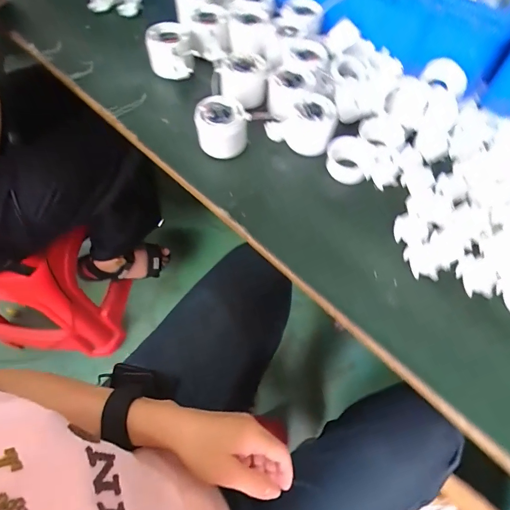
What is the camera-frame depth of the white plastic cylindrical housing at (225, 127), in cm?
45.0
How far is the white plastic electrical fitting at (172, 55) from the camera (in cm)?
51.5
